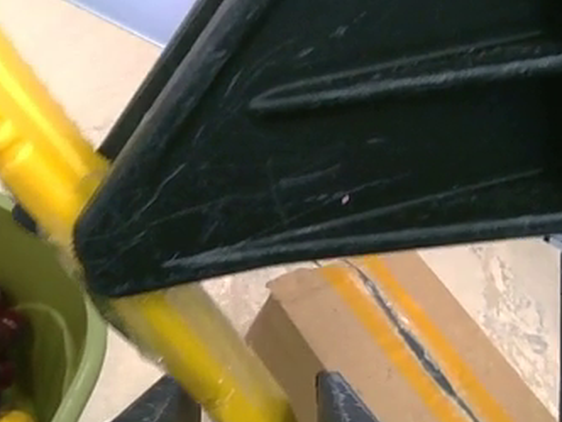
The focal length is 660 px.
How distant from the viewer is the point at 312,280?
38.1 centimetres

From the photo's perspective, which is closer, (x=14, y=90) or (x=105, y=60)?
(x=14, y=90)

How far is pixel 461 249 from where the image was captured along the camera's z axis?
67.0 centimetres

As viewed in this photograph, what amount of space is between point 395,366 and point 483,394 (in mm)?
57

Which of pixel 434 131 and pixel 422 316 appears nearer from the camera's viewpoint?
pixel 434 131

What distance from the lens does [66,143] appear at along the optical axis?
0.333 ft

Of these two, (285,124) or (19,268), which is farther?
(19,268)

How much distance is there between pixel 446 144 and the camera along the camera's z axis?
0.10m

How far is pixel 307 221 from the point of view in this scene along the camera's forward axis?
101 millimetres

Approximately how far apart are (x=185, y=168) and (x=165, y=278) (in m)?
0.02

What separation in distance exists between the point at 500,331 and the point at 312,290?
0.31 m

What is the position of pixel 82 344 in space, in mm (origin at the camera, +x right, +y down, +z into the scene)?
(-90, 61, 297)

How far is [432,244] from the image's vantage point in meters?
0.10

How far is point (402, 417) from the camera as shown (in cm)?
33.7

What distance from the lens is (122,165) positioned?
0.310ft

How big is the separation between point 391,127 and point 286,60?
18 mm

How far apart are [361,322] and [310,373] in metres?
0.04

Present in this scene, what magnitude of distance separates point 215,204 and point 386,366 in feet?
0.92

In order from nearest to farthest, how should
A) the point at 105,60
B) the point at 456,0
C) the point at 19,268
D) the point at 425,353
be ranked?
the point at 456,0, the point at 19,268, the point at 425,353, the point at 105,60

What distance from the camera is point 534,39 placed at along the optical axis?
0.10 meters

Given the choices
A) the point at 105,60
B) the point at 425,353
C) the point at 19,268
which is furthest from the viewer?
the point at 105,60

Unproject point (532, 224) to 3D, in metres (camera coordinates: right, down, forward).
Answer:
(0.036, 0.002, 0.095)

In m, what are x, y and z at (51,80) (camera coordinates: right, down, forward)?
(-0.213, -0.120, 0.629)
